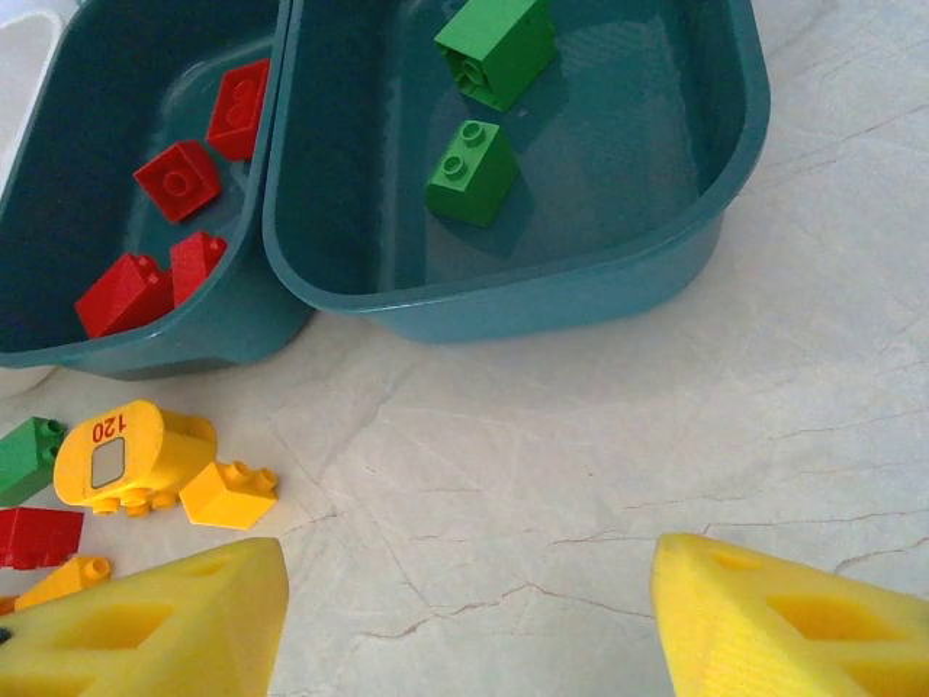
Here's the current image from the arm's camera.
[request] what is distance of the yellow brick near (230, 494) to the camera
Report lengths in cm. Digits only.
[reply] 21.7
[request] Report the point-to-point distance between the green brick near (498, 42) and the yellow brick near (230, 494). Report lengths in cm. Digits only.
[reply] 21.1
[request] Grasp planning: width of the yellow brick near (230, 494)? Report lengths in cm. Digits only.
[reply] 3.6
